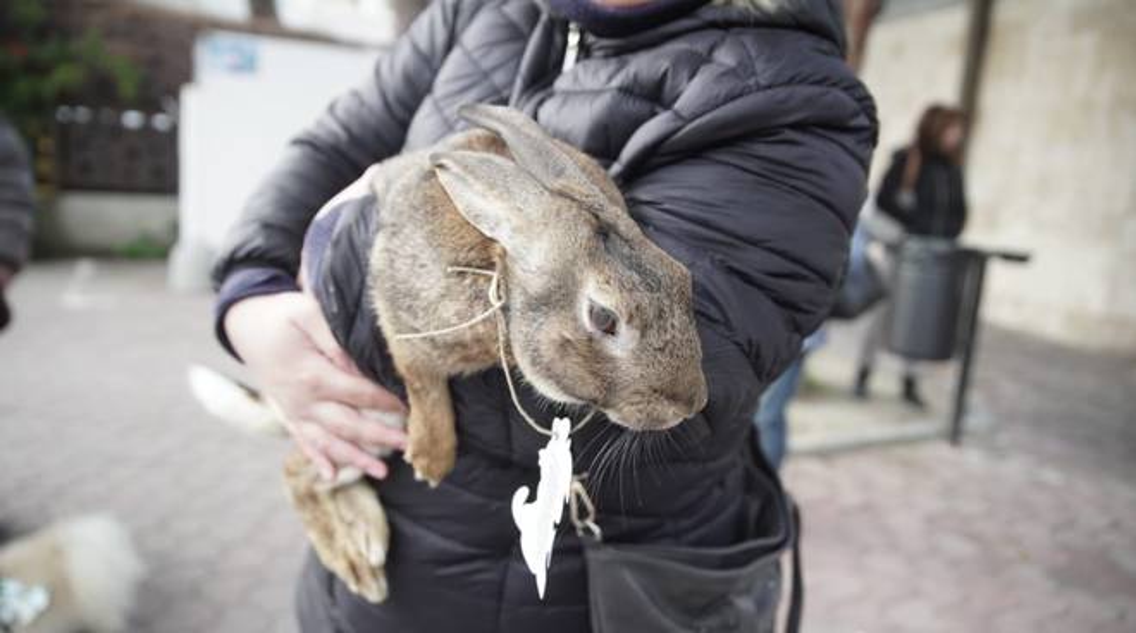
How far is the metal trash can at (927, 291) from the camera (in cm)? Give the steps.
Edges: (933, 238), (919, 361)
Real size ~ 26.8 cm
Apparent size = sqrt((933 - 919)**2 + (361 - 238)**2) = 124 px
Focal length ~ 1230 px
Distance from the camera = focal length * real size / apparent size = 1230 * 26.8 / 124 = 265.8 cm
